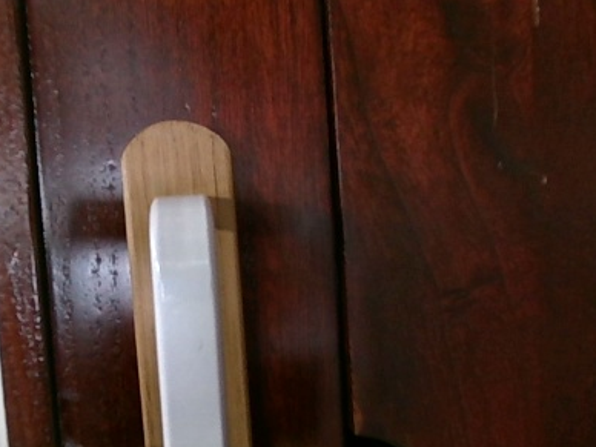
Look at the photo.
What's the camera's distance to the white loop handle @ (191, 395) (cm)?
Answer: It's about 12.7 cm away.
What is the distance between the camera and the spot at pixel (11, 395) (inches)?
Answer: I'd say 6.0 in.
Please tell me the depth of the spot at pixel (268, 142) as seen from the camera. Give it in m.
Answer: The depth is 0.160 m.
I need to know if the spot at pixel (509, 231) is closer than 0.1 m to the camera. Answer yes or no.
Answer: No
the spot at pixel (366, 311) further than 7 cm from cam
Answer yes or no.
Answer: Yes
